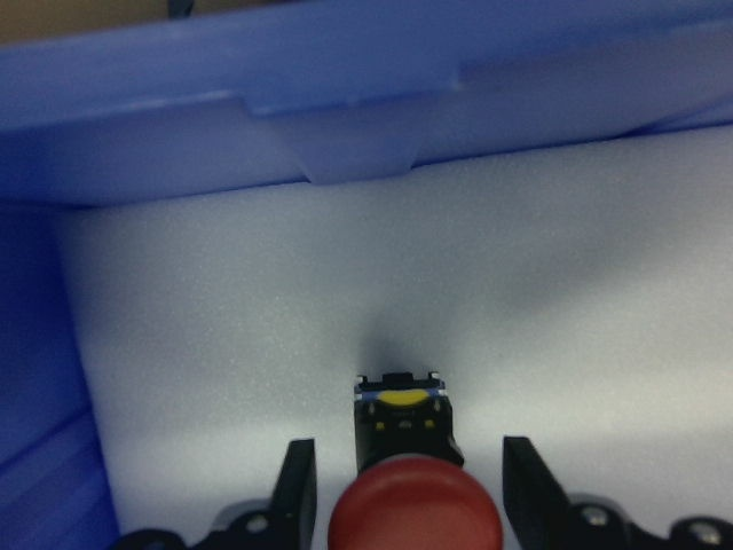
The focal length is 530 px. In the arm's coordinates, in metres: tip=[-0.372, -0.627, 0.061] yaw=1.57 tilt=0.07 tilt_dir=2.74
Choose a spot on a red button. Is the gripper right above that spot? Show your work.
Red button: at (411, 509)
Where the gripper would land: (408, 466)
Offset right in the picture ≈ -0.004 m
Offset up in the picture ≈ 0.010 m, after correcting for the viewing angle (in raw pixels, the point is below the landing spot)
Picture right, in the arm's axes = (cos(yaw), sin(yaw)) = (cos(1.57), sin(1.57)) = (0.001, 1.000)
Picture up, in the arm's axes = (-sin(yaw), cos(yaw)) = (-1.000, 0.001)
Move = offset right × picture right + offset up × picture up = -0.004 × (0.001, 1.000) + 0.010 × (-1.000, 0.001) = (-0.010, -0.004) m
New position = tip + move = (-0.372, -0.627) + (-0.010, -0.004) = (-0.382, -0.631) m
Length of the move = √((-0.010)² + (-0.004)²) = 0.011 m
Lined up (within 0.02 m)? 0.011 < 0.02, so yes
